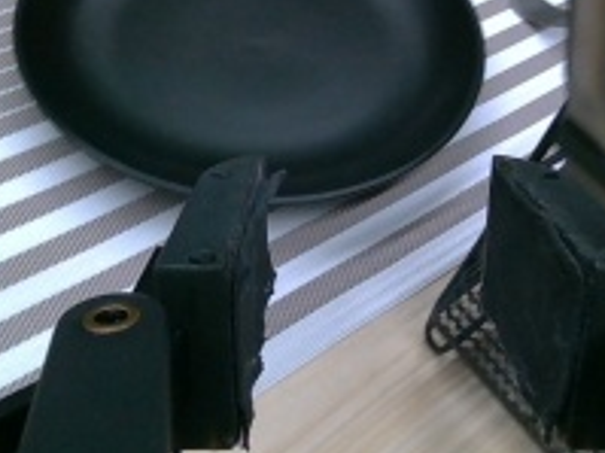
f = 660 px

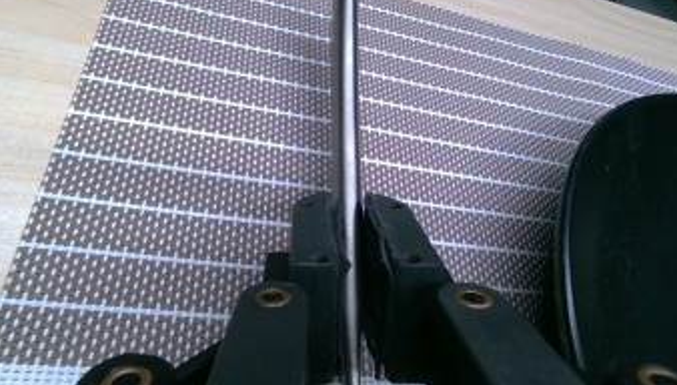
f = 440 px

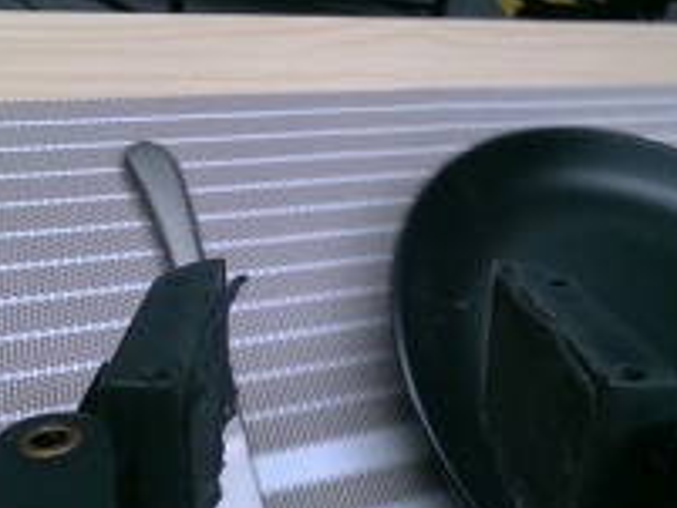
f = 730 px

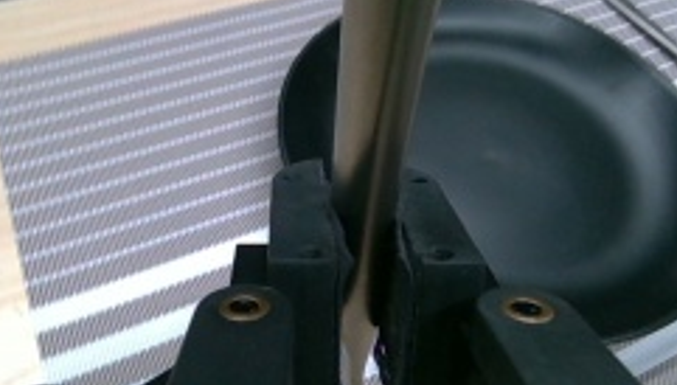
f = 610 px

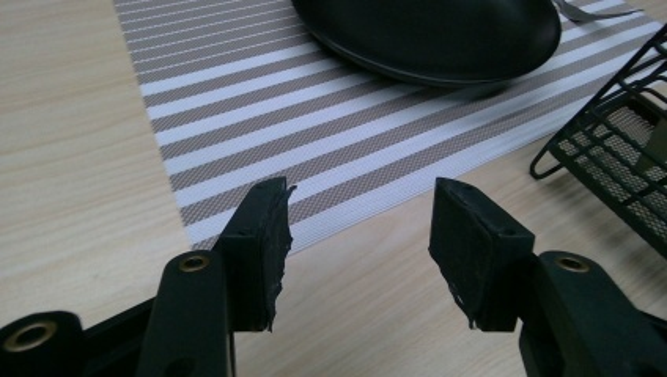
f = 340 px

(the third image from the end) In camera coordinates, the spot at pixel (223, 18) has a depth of 327 mm.
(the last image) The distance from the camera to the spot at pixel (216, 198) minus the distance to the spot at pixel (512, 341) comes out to 27 mm.
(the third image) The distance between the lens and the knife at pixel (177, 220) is 242 mm.
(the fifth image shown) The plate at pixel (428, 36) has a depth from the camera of 268 mm.
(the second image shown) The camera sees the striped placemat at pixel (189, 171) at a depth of 113 mm.
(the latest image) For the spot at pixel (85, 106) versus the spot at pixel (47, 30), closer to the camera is the spot at pixel (85, 106).
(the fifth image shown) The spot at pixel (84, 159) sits 190 mm from the camera.
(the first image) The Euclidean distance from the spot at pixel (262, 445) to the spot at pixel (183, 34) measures 190 mm.
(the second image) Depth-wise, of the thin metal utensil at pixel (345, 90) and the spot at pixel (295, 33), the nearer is the thin metal utensil at pixel (345, 90).
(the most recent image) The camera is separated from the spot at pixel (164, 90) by 223 mm.
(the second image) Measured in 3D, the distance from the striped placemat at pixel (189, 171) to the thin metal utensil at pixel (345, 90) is 45 mm.
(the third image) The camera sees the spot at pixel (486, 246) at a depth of 264 mm.
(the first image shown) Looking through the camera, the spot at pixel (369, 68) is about 311 mm away.
